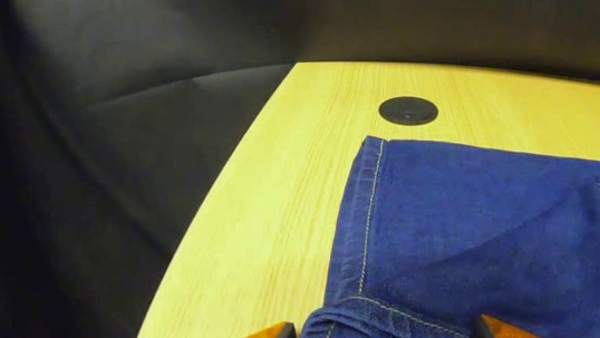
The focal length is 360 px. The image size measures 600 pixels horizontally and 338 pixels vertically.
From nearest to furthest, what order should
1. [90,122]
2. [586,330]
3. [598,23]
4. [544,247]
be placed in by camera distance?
[586,330] < [544,247] < [598,23] < [90,122]

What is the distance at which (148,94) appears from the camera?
15.32 inches

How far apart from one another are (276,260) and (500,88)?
0.937 ft

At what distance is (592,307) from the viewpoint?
0.352 feet

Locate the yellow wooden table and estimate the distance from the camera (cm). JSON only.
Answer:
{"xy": [255, 222], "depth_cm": 20.9}

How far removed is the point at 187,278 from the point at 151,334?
1.68 inches

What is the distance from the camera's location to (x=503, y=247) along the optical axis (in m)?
0.149

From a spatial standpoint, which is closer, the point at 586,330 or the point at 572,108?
the point at 586,330

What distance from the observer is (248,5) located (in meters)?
0.345

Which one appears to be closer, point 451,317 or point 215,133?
point 451,317

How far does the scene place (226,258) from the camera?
19.0cm

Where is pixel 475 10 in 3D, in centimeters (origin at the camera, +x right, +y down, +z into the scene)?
(16.9, -19.1, 29.8)

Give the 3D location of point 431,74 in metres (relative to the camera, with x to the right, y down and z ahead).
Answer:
(0.134, -0.116, 0.343)

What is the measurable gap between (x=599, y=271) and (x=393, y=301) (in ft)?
0.347

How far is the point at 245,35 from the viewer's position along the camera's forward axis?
1.207 ft

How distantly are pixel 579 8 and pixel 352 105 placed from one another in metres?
0.281

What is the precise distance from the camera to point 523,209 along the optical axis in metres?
0.168

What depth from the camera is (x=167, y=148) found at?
400 millimetres
